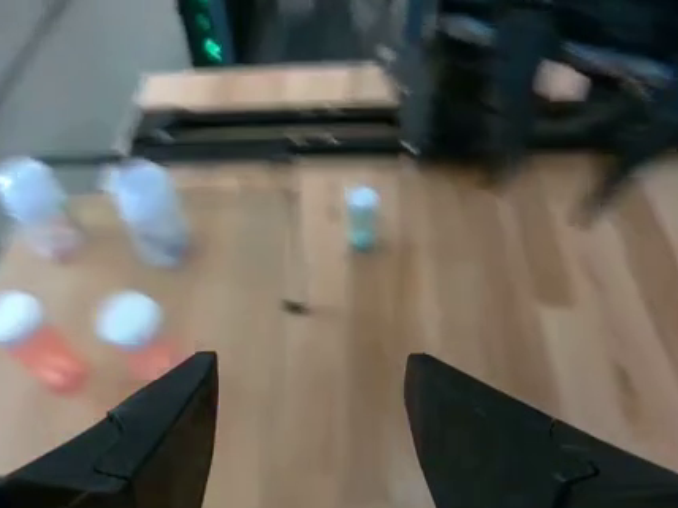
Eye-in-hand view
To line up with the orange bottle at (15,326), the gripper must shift left.
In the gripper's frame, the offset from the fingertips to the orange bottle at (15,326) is 0.130 meters to the left, 0.041 meters down and 0.118 meters forward.
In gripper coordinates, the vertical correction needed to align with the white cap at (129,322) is 0.037 meters down.
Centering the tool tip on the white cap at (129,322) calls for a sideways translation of 0.076 meters to the left.
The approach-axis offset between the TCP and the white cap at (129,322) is 0.116 meters.
